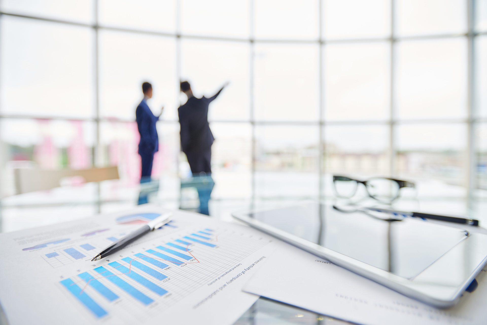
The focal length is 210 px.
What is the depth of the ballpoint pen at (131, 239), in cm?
35.9
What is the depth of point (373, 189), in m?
0.851
